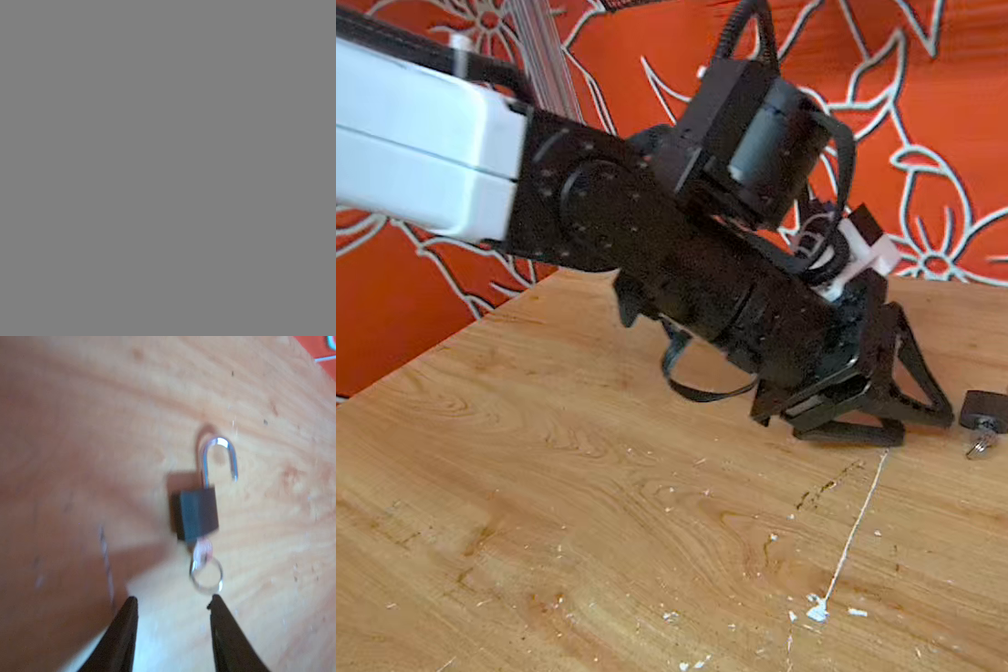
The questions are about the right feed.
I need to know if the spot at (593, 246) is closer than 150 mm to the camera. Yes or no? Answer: No
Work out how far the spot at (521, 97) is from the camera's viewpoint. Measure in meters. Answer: ~0.278 m
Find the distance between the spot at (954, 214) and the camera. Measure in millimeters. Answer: ~568 mm
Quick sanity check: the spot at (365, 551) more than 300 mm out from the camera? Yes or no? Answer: Yes
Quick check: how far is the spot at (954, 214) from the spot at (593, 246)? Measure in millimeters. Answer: ~428 mm
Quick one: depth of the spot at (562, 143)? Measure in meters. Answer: ~0.269 m
